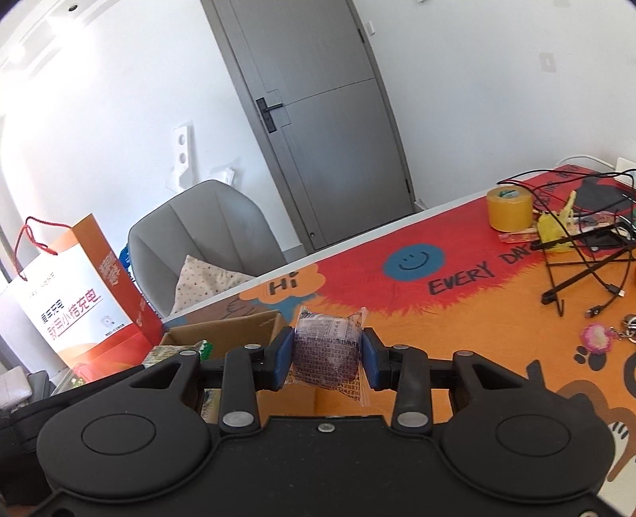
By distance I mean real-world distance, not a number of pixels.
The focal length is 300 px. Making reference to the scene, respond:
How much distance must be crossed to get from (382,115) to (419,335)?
172.0cm

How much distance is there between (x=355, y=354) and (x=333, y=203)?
184.7cm

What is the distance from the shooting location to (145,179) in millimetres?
1600

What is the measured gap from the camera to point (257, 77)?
1.460 m

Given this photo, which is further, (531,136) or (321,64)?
(321,64)

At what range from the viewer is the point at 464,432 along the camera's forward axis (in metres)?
0.049

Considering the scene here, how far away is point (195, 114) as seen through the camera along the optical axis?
58.90 inches

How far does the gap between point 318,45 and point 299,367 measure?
73.05 inches

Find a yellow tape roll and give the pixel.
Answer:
(508, 209)

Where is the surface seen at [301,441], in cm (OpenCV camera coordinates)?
(-0.5, 3.5, 5.1)

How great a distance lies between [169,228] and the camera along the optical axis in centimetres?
84.2

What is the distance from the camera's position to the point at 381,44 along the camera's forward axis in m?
1.294

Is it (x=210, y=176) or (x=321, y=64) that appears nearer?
(x=321, y=64)

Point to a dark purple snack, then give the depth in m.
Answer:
(327, 353), 0.122 m

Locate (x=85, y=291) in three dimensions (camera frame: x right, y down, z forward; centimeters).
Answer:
(-37.2, 4.4, 34.4)

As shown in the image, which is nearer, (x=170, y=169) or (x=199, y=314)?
(x=199, y=314)

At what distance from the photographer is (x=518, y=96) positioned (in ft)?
2.041

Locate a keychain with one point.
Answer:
(596, 338)

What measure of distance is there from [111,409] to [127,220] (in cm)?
211.8

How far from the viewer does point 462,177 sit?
1204 millimetres
